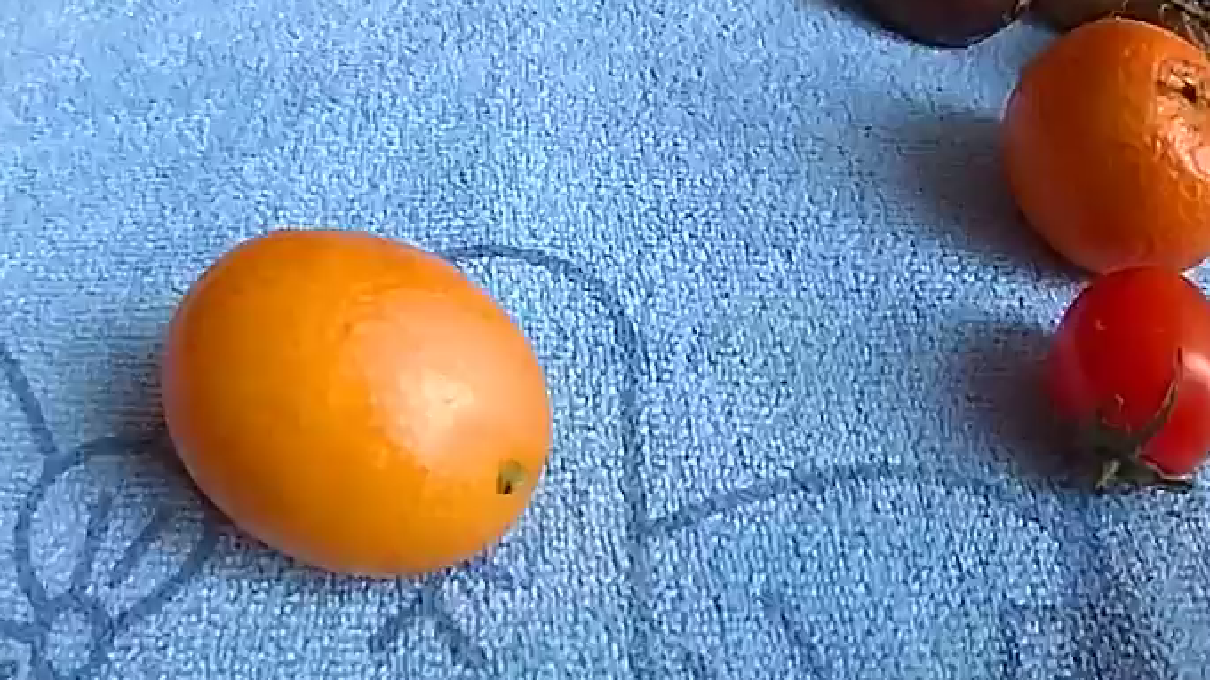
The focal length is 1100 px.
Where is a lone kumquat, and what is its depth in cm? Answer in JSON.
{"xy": [356, 400], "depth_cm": 10.6}
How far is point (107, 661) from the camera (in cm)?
11.8
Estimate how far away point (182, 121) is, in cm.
17.5
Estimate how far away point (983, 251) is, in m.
0.15
